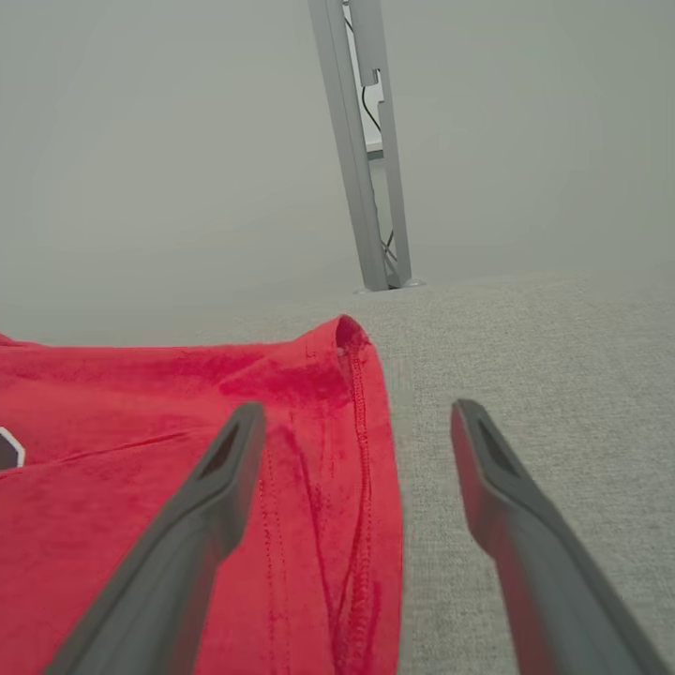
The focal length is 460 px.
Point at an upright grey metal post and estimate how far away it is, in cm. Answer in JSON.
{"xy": [361, 187], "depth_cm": 59.8}
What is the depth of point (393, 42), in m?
0.509
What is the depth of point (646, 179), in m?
0.557
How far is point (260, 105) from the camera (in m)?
0.547
